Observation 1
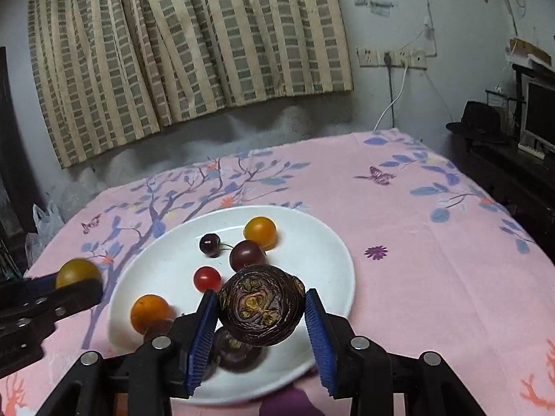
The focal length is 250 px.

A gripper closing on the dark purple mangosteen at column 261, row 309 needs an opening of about 4 cm.
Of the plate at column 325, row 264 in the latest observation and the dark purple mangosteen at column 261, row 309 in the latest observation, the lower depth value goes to the dark purple mangosteen.
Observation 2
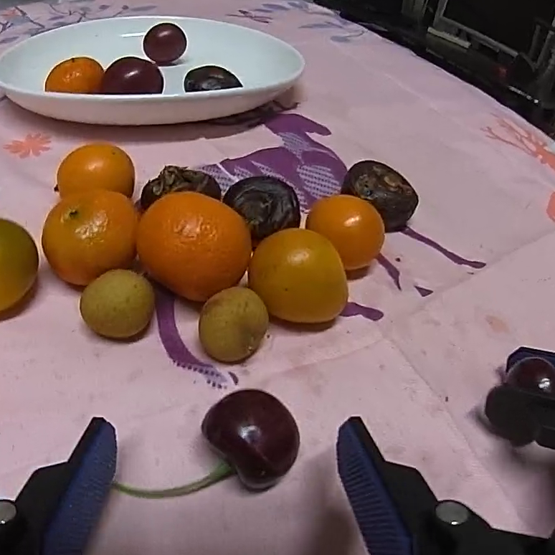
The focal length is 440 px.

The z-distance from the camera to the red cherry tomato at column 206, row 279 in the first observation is 25 cm.
